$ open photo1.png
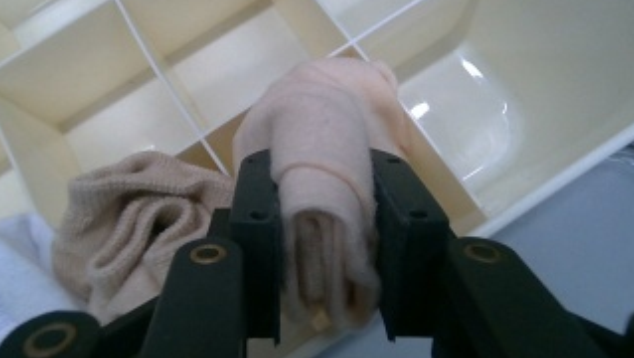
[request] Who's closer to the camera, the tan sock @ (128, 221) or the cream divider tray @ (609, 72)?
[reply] tan sock
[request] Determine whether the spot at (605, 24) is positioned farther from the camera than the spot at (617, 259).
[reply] no
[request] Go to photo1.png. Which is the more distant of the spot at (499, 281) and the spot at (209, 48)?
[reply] spot at (209, 48)
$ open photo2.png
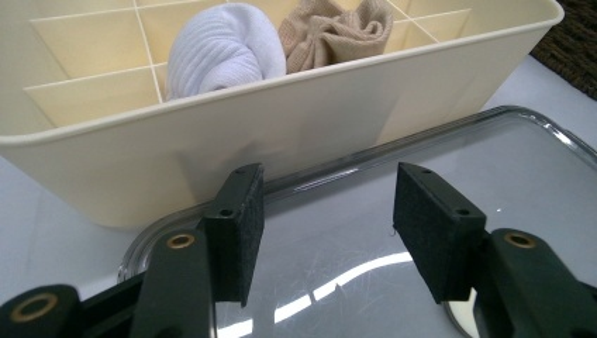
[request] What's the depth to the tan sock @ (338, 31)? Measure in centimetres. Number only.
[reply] 14.1
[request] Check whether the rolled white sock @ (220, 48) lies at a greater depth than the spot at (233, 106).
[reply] yes
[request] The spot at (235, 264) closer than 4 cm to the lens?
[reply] no
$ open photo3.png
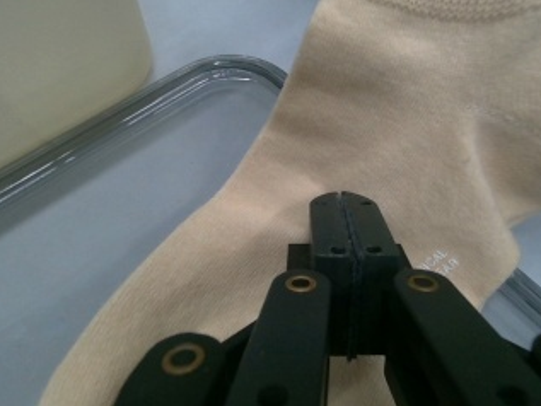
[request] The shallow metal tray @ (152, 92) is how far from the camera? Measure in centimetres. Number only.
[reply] 15.1
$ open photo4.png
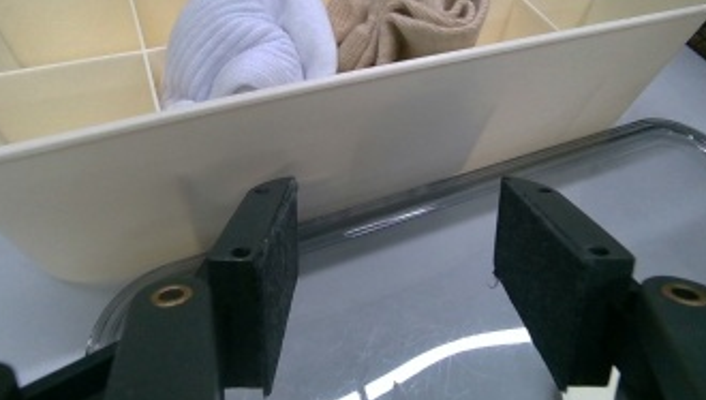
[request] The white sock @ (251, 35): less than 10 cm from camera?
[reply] no
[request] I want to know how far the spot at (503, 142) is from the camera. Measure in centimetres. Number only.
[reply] 19.9
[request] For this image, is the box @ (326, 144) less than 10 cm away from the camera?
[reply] no
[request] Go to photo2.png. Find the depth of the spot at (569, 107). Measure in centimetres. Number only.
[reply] 24.6
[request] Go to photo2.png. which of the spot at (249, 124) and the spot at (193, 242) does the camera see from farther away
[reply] spot at (249, 124)
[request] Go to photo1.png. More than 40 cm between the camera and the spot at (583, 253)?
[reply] no
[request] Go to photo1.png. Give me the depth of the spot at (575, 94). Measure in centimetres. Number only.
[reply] 14.6
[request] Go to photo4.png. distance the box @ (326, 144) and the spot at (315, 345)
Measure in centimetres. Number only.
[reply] 6.9
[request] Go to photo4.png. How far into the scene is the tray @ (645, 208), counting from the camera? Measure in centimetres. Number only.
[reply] 21.3
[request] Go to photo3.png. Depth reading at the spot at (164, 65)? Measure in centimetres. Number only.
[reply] 16.1
